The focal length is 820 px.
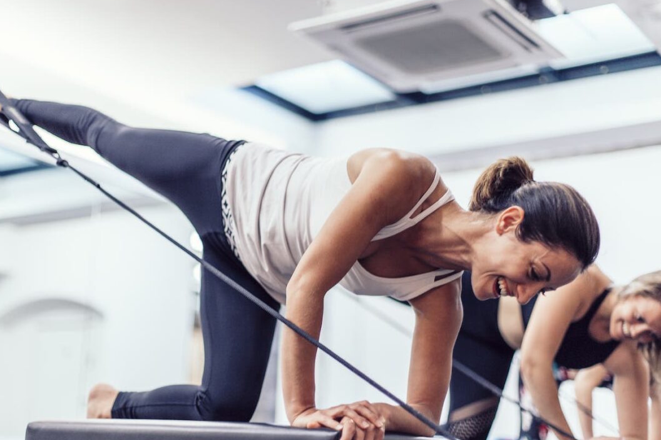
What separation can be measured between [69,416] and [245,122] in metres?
1.75

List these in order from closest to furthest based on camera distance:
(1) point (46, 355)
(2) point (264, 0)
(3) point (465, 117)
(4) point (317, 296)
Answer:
(4) point (317, 296)
(2) point (264, 0)
(1) point (46, 355)
(3) point (465, 117)

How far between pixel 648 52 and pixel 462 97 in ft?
3.11

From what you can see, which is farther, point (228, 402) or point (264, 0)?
point (264, 0)

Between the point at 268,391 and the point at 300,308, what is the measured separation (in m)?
3.45

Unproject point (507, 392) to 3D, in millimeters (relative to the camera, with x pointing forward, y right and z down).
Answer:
(3926, 843, 823)

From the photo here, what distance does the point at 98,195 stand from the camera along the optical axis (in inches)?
149

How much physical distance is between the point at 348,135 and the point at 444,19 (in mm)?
2271

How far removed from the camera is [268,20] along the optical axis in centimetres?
311

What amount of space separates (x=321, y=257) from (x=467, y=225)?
0.87 ft

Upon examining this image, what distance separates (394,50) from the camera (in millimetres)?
2730

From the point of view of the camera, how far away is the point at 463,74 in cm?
289

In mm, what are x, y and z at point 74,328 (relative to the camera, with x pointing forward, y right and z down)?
(3610, -1126, 478)

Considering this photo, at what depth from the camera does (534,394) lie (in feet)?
6.35

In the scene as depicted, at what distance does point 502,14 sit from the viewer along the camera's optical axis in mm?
2444

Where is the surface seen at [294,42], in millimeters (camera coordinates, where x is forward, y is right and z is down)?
(3292, -144, -708)

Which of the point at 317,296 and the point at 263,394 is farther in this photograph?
the point at 263,394

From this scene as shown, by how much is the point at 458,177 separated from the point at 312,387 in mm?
3311

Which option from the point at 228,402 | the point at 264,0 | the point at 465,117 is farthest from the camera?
the point at 465,117

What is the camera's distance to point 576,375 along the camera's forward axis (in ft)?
8.93

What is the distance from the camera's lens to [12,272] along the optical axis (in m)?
3.39

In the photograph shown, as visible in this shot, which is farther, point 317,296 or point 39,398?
point 39,398

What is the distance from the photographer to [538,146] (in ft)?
13.2
